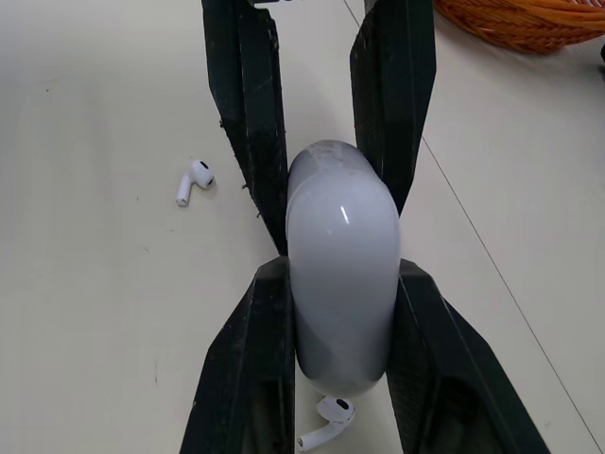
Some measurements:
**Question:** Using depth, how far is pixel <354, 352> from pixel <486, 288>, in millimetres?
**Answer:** The distance is about 222 mm.

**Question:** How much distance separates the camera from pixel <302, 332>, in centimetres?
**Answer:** It's 7.4 cm away.

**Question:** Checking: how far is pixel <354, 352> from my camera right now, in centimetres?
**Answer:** Pixel <354, 352> sits about 7.2 cm away.

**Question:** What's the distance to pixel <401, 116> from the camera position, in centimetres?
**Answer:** The camera is 8.7 cm from pixel <401, 116>.

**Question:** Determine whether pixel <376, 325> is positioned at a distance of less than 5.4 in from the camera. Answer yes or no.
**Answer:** yes

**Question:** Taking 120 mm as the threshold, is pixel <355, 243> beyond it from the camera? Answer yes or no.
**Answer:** no

